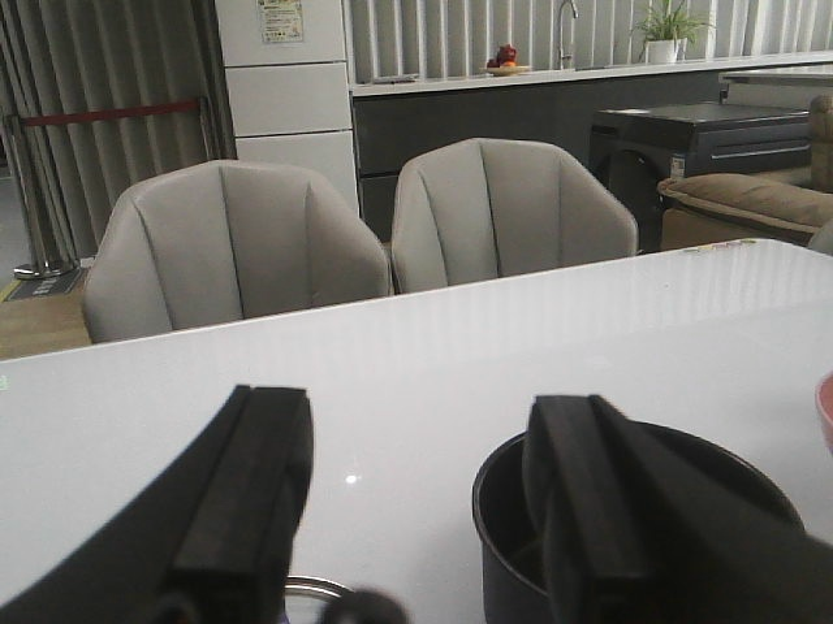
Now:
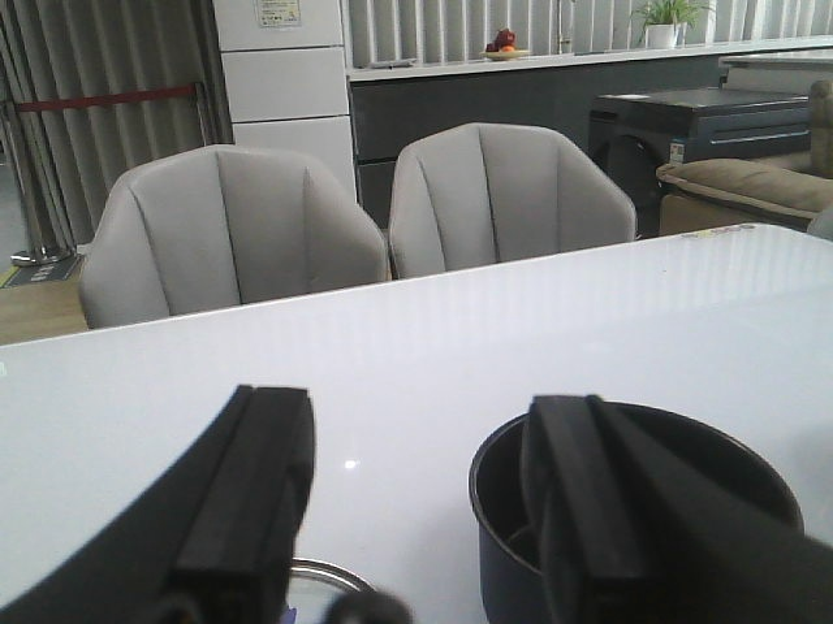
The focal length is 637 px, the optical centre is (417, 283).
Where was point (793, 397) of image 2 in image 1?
[796, 412]
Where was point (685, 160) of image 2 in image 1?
[686, 175]
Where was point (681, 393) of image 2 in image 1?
[684, 408]
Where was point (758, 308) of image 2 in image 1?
[760, 323]
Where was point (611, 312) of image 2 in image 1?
[613, 327]
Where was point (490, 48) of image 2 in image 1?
[491, 64]
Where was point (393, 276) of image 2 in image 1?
[395, 290]
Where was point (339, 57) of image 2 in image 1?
[341, 73]
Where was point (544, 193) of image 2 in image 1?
[546, 207]
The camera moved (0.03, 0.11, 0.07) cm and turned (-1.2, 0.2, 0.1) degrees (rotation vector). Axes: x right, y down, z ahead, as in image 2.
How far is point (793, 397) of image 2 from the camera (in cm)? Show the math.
Match in image 1: (796, 412)
Lens distortion: small
Without the rotation = (796, 412) rotated by (1.2, -0.2, -0.1) degrees = (792, 397)
Disparity in x = 792 − 793 = -1 px, too small to triangulate
Estimated depth ≈ 58.7 cm
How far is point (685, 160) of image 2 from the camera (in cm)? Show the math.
Match in image 1: (686, 175)
Lens distortion: small
Without the rotation = (686, 175) rotated by (1.2, -0.2, -0.1) degrees = (684, 161)
Disparity in x = 684 − 685 = -1 px, too small to triangulate
Estimated depth ≈ 195.8 cm
